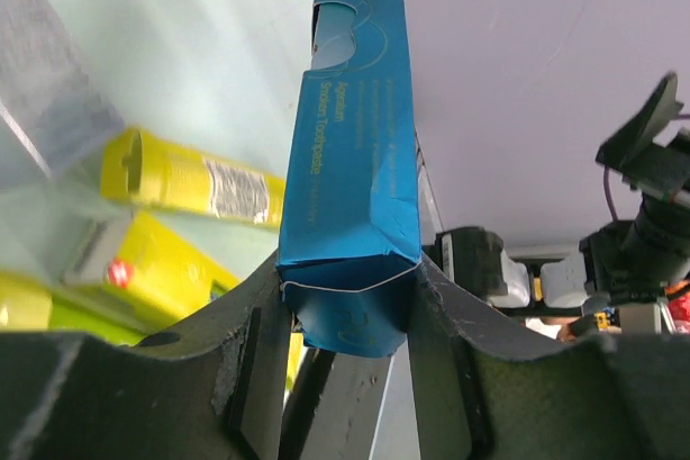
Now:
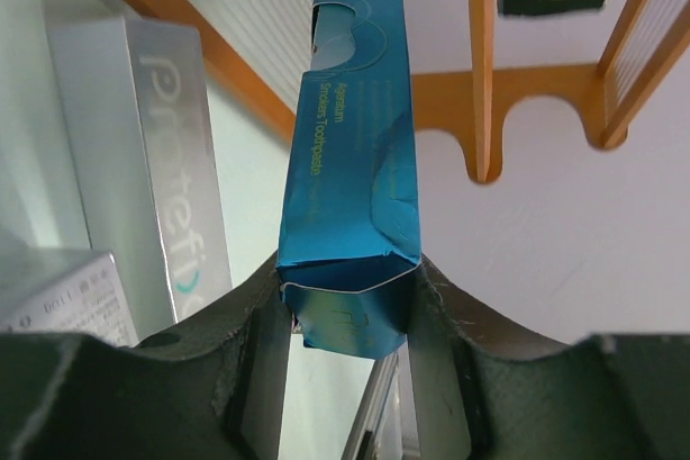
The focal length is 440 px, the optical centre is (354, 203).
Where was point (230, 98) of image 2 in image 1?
out of view
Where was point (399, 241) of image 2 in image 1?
moved
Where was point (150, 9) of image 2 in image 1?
out of view
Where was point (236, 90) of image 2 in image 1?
out of view
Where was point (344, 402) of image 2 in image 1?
hidden
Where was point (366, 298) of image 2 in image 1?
moved
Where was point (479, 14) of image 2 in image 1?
out of view
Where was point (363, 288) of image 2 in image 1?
moved
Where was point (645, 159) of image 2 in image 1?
out of view
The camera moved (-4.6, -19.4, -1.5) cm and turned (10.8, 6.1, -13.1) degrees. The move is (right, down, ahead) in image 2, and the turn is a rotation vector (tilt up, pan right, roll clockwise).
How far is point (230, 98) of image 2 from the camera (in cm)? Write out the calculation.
Match in image 1: out of view, so can't triangulate
Depth ≈ 27.0 cm
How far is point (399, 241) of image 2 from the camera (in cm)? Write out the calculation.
Match in image 1: it moved, so can't triangulate
Depth ≈ 11.7 cm
